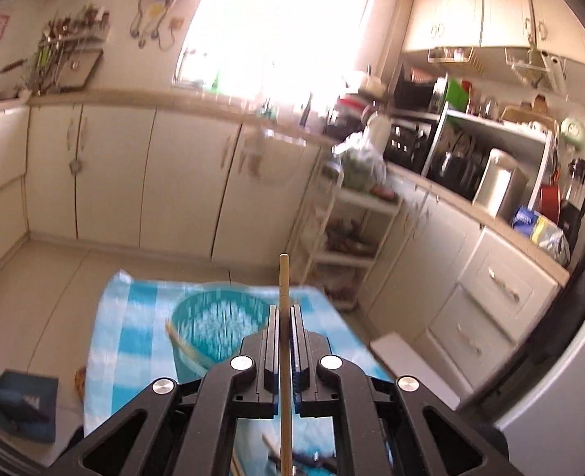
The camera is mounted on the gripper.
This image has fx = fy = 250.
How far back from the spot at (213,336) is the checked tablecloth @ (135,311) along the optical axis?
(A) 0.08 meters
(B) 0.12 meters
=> A
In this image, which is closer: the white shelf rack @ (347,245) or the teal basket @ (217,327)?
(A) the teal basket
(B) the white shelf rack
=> A
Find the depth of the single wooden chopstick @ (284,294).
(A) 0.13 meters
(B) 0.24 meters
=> A
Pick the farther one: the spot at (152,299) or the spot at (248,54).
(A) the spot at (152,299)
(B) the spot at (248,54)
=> B
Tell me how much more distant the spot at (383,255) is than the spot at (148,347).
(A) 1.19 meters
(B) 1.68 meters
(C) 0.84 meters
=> C
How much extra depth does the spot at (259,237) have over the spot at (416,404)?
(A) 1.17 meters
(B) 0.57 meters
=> A
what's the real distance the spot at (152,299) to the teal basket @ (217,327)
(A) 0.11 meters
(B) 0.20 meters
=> B
